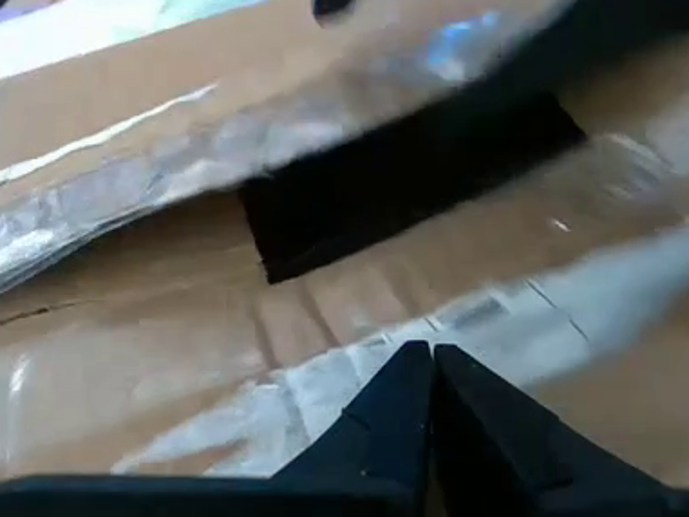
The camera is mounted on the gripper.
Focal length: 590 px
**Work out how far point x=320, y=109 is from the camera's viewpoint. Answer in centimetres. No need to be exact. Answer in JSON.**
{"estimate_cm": 17}

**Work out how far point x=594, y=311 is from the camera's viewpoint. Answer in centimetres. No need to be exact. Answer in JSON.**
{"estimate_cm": 13}

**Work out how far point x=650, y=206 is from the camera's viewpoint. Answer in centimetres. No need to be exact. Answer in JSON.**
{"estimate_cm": 15}

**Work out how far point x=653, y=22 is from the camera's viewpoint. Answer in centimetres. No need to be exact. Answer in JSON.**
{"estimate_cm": 10}

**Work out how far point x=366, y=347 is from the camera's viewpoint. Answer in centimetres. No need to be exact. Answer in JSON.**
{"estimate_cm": 14}

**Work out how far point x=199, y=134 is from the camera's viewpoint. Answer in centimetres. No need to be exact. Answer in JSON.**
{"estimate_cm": 17}

